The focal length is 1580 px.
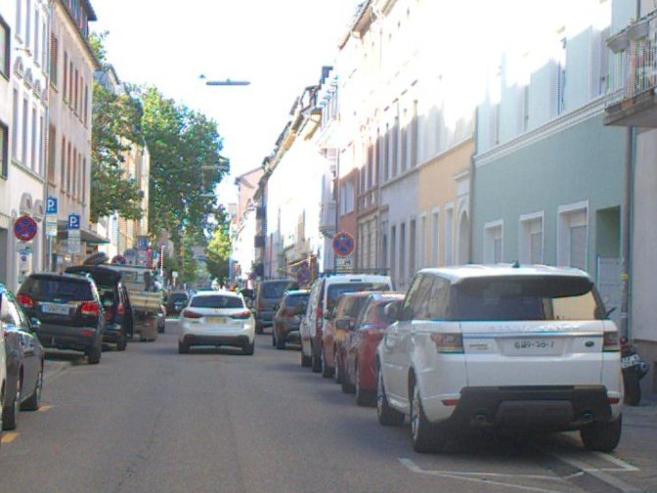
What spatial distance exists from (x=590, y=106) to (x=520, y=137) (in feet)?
18.2

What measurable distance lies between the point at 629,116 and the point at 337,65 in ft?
164

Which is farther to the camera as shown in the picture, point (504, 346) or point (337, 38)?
point (337, 38)

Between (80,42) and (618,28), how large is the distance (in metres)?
50.1

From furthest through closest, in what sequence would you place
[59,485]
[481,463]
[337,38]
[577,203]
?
1. [337,38]
2. [577,203]
3. [481,463]
4. [59,485]

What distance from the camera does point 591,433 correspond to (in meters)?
15.8

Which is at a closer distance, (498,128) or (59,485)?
(59,485)

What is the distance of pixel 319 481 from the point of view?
12.3m

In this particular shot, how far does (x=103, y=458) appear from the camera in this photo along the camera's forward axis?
1365 centimetres

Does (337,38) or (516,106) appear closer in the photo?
(516,106)

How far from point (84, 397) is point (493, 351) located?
849 cm

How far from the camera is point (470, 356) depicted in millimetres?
14484

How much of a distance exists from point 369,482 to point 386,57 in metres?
43.0

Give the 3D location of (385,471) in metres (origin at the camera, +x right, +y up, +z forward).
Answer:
(0.47, -1.79, 13.15)

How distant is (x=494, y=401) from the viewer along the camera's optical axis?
1443cm

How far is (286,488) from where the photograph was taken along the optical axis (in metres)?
11.7

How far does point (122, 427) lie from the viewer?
16478 mm

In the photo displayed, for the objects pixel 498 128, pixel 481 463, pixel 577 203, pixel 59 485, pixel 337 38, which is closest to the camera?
pixel 59 485

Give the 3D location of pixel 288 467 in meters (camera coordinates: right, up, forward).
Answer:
(-0.33, -1.75, 13.11)

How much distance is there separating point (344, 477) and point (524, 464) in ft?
7.53

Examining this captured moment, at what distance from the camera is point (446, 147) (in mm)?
40332

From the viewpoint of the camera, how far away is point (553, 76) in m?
28.8

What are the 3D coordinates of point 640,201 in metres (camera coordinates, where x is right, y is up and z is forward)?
(4.43, 0.61, 22.79)
